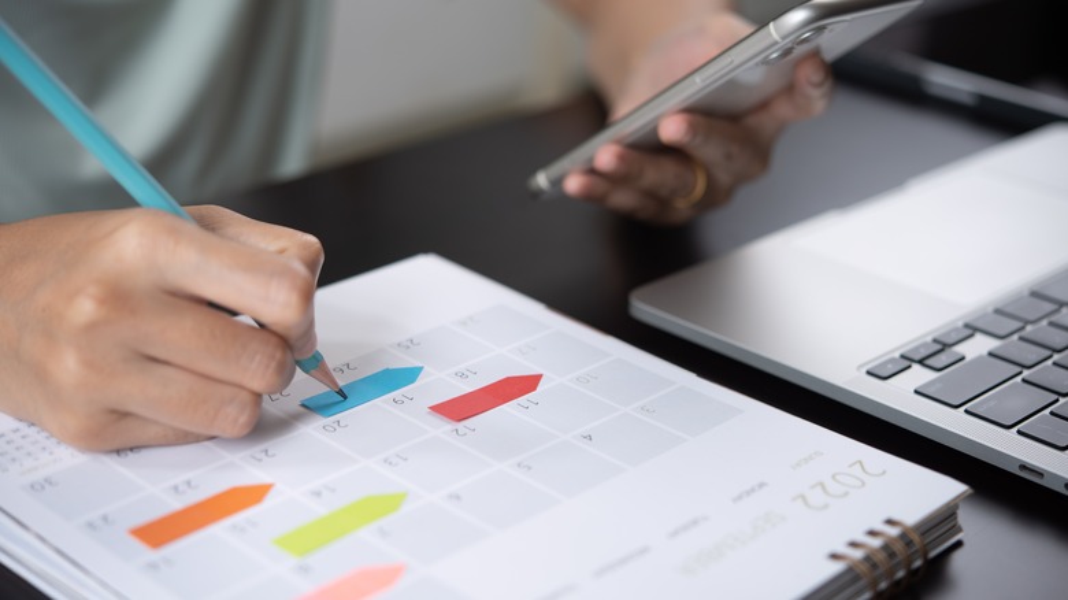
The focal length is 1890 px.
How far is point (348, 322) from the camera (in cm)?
69.5
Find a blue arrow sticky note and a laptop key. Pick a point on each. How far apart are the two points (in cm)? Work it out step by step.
Blue arrow sticky note: at (363, 391), depth ~ 64.5 cm
Laptop key: at (968, 380), depth ~ 66.8 cm
Difference in the image plane ~ 21.2 cm
Depth difference = 66.8 - 64.5 = 2.3 cm
Straight-line distance = sqrt(difference in the image plane**2 + depth difference**2) = sqrt(21.2**2 + 2.3**2) = 21.3 cm
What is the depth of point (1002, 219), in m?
0.813
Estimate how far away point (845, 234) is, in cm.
79.5
